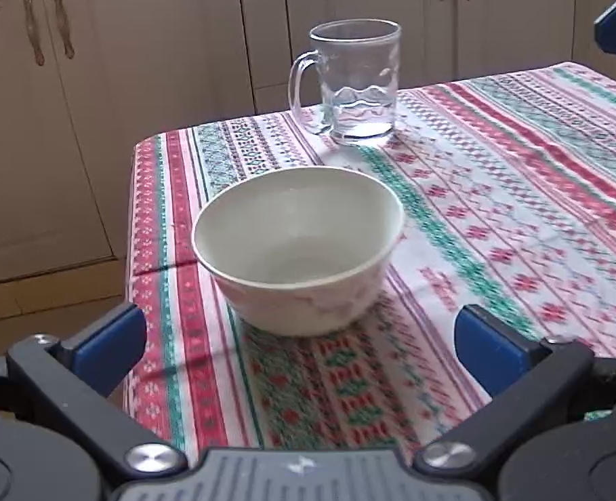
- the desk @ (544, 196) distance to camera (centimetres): 34
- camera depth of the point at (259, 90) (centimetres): 97
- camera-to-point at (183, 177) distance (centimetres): 41
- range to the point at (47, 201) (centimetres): 97
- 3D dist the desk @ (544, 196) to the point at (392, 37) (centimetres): 17
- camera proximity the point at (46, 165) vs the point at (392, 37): point at (392, 37)
